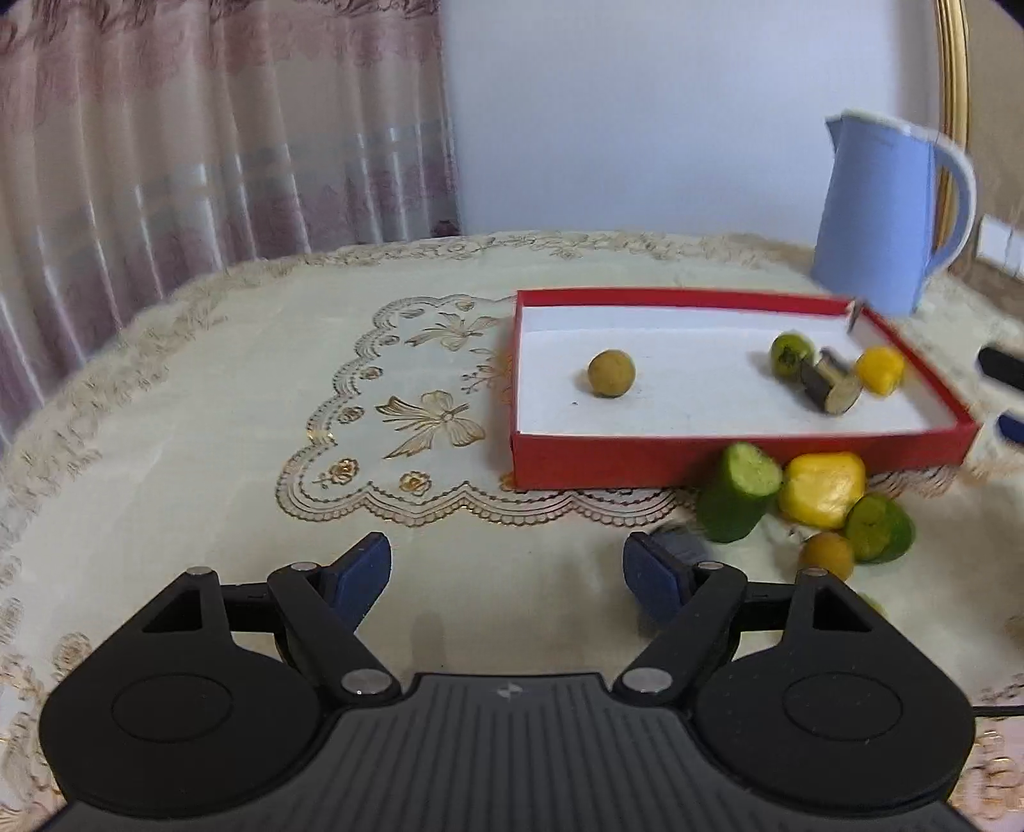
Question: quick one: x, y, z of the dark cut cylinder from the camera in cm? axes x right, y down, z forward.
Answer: (20.6, -2.7, 25.7)

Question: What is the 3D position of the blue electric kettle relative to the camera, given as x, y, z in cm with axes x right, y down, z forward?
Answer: (41.2, -23.5, 37.3)

